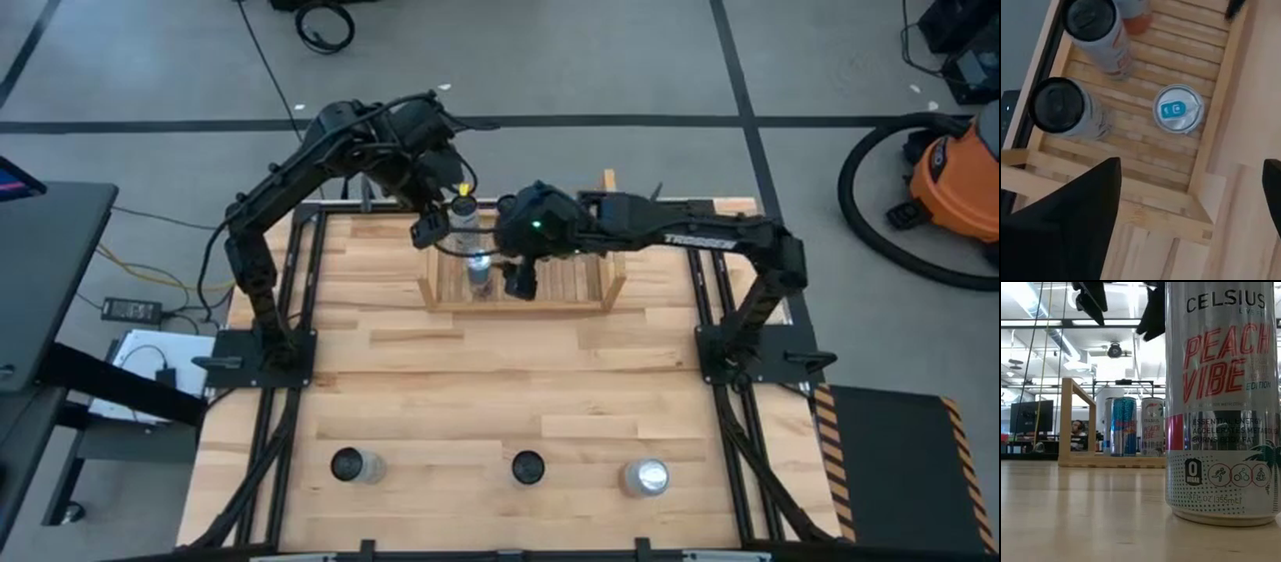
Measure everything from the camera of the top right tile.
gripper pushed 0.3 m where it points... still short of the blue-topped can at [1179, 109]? no
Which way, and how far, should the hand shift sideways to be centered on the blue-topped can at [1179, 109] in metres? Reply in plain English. My estimate is 0.005 m left.
